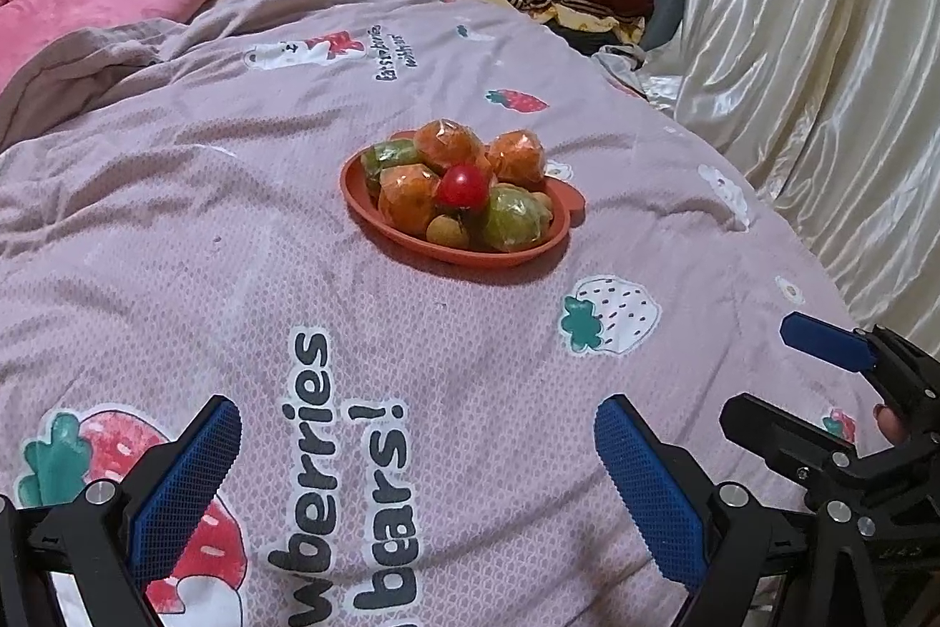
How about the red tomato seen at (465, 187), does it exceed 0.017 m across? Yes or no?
Yes.

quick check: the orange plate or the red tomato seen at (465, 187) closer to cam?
The red tomato.

